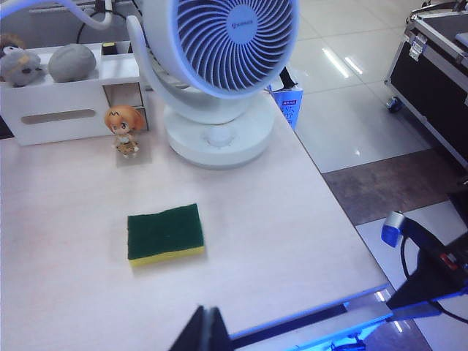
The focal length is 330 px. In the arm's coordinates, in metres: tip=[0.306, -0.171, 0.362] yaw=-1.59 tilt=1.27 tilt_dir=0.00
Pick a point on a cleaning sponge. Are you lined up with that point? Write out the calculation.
Cleaning sponge: pixel (164, 234)
Where the gripper would land, going straight down: below the picture
Error right in the picture: about -0.107 m
Error up in the picture: about 0.223 m
Picture right, in the arm's axes = (cos(yaw), sin(yaw)) = (cos(-1.59), sin(-1.59)) = (-0.019, -1.000)
Picture up, in the arm's axes = (-sin(yaw), cos(yaw)) = (1.000, -0.019)
Move = error right * picture right + error up * picture up = -0.107 * (-0.019, -1.000) + 0.223 * (1.000, -0.019) = (0.225, 0.103) m
Target = tip + move = (0.306, -0.171) + (0.225, 0.103) = (0.531, -0.068) m
Length of the move = sqrt(0.225^2 + 0.103^2) = 0.247 m
Lined up (within 0.02 m)? 0.247 >= 0.02, so no
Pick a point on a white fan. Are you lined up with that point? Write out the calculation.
White fan: pixel (219, 52)
Where the gripper would land, going straight down: below the picture
Error right in the picture: about -0.028 m
Error up in the picture: about 0.380 m
Picture right, in the arm's axes = (cos(yaw), sin(yaw)) = (cos(-1.59), sin(-1.59)) = (-0.019, -1.000)
Picture up, in the arm's axes = (-sin(yaw), cos(yaw)) = (1.000, -0.019)
Move = error right * picture right + error up * picture up = -0.028 * (-0.019, -1.000) + 0.380 * (1.000, -0.019) = (0.381, 0.021) m
Target = tip + move = (0.306, -0.171) + (0.381, 0.021) = (0.687, -0.150) m
Length of the move = sqrt(0.381^2 + 0.021^2) = 0.382 m
Lined up (within 0.02 m)? 0.382 >= 0.02, so no
